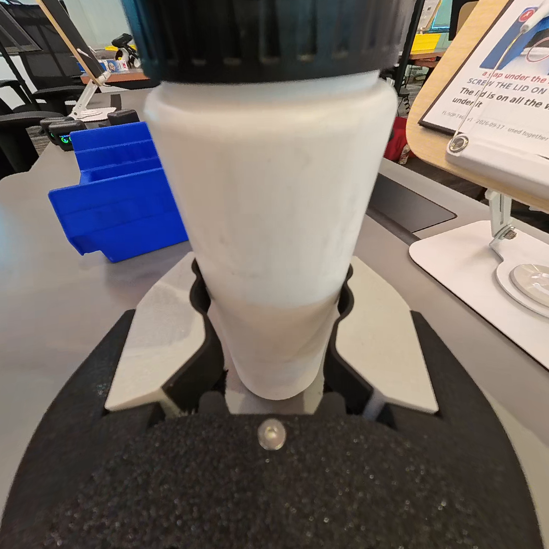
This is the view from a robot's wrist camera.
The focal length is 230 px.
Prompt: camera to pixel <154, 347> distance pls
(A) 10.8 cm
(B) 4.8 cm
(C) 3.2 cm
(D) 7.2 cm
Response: (D)

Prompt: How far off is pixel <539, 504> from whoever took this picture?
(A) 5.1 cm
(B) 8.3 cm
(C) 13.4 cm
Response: (C)

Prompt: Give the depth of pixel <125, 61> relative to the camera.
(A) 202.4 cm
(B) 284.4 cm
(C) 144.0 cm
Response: (C)

